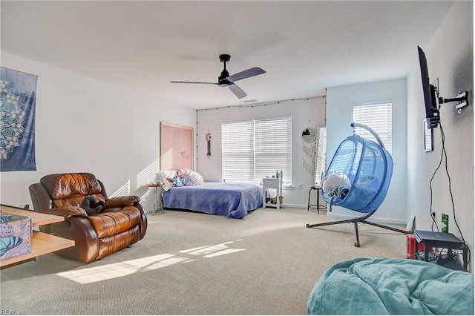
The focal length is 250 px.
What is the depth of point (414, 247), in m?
2.561
